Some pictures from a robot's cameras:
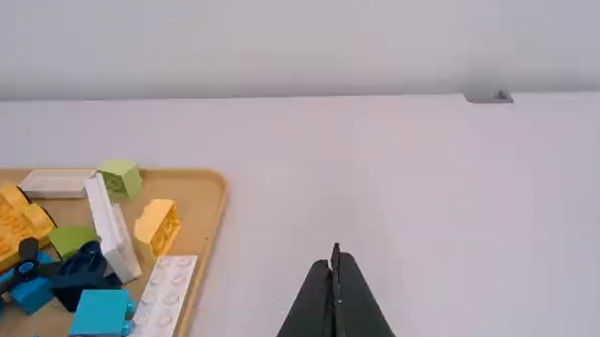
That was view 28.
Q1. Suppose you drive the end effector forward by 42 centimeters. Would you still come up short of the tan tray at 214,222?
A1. no

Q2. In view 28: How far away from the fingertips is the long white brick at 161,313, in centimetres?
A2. 23.0

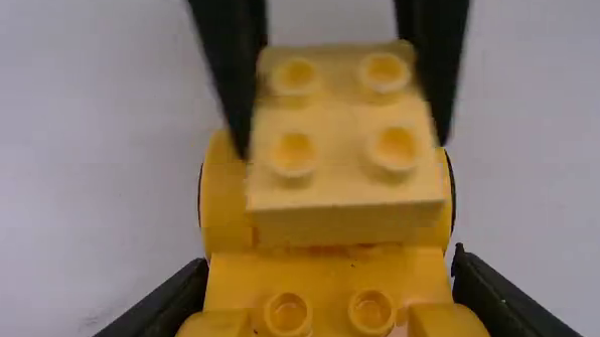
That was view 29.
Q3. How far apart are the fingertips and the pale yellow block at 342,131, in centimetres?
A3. 4.3

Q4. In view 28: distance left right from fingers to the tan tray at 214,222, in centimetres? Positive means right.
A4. -10.3

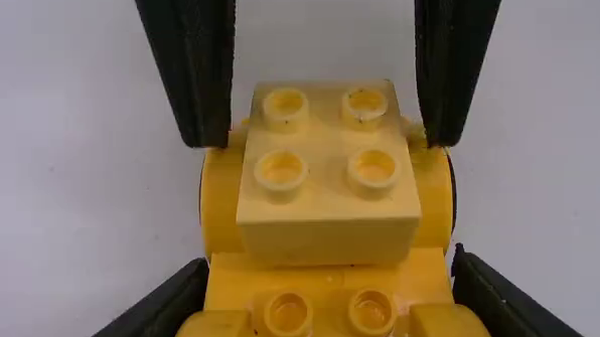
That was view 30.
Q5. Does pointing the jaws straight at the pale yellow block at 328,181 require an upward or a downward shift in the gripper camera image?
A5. up

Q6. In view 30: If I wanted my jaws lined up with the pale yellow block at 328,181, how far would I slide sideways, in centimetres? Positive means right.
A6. -0.1

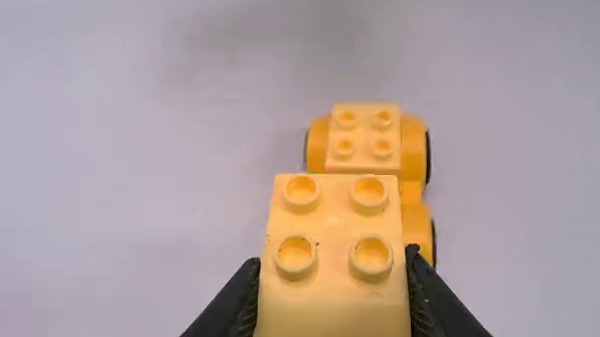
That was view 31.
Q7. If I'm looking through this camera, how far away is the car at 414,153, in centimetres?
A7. 16.6

